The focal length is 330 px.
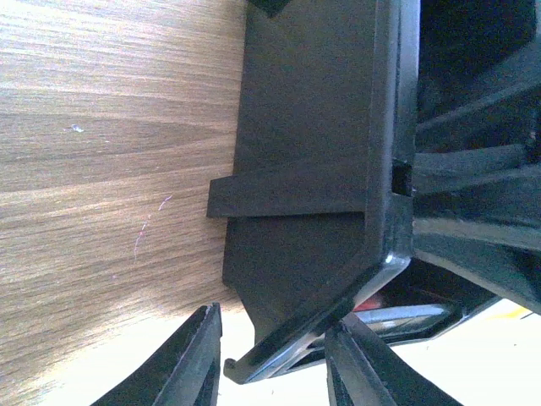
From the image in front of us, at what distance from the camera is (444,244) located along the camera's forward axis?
107 mm

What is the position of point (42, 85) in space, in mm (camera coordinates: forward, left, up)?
(95, 66, 35)

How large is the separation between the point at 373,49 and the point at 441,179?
41 millimetres

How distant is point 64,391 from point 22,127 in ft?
0.25

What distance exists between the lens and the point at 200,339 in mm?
75

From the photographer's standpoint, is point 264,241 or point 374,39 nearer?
point 374,39

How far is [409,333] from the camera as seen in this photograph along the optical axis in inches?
5.75

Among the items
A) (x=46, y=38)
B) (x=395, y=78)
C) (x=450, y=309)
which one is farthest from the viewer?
(x=450, y=309)

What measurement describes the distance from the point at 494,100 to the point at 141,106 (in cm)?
11.2

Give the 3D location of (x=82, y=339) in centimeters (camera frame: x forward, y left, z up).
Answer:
(9.8, 5.6, -4.0)

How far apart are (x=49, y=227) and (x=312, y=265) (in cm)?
7.5

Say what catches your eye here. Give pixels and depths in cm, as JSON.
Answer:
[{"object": "black tray", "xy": [304, 127], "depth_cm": 9.3}]

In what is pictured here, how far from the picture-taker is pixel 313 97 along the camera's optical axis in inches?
3.62

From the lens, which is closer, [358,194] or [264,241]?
[358,194]

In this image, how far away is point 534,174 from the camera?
0.07m

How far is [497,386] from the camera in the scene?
0.951 feet

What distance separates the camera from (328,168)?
7.8 centimetres

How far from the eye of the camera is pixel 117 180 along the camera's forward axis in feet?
0.35
